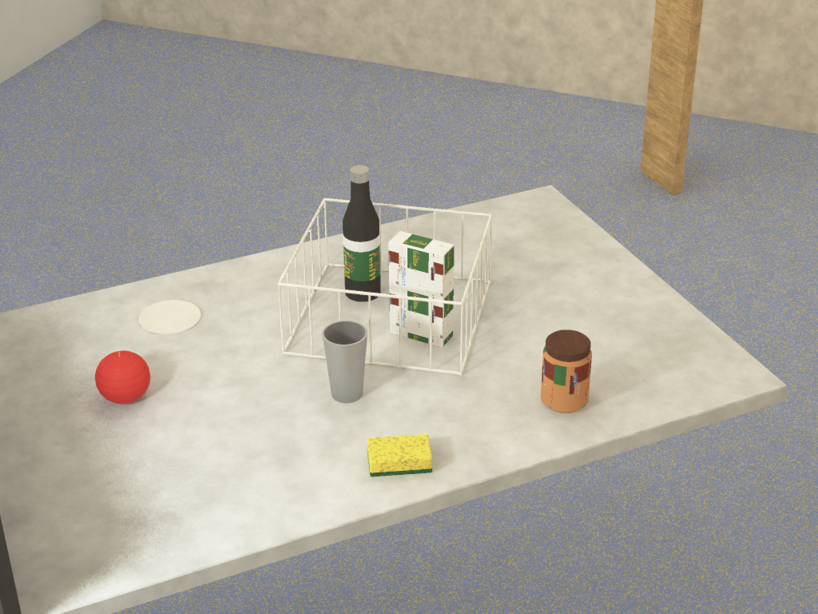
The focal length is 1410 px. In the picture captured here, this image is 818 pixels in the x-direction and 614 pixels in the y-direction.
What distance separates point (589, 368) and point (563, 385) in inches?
1.78

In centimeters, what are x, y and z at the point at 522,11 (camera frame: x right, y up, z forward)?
(40.7, 105.4, 502.3)

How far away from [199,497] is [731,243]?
2.641m

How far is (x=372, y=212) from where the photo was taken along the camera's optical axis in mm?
2270

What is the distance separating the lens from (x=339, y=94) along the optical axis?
5.123 meters

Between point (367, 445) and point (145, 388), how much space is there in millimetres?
359

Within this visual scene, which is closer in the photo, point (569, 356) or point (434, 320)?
point (569, 356)

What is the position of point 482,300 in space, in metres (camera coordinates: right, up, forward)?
(0.123, 0.011, 2.332)

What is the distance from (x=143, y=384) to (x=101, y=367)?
0.067 meters

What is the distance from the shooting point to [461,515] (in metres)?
3.190

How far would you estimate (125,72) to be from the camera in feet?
17.406

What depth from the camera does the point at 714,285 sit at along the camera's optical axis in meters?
4.011

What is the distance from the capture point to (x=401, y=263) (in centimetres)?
217.9

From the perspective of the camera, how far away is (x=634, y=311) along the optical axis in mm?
2311

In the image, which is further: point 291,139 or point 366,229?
point 291,139

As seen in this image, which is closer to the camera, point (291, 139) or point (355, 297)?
point (355, 297)

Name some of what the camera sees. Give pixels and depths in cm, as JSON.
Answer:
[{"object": "bottle", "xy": [361, 239], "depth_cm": 227.5}, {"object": "coaster", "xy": [169, 317], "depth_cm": 229.6}]

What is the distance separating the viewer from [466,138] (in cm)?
481.3
